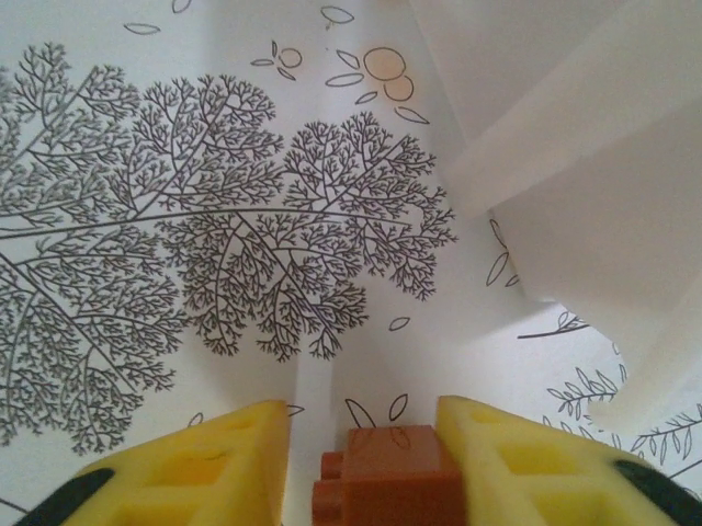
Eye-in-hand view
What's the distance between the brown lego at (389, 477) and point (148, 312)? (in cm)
Best guess: 6.2cm.
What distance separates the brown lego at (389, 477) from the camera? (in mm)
Depth: 69mm.
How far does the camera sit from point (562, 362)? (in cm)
Estimated at 11.0cm.
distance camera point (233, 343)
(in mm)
Roughly 96mm.
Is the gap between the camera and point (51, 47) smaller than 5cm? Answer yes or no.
No
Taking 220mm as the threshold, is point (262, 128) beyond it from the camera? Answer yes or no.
No
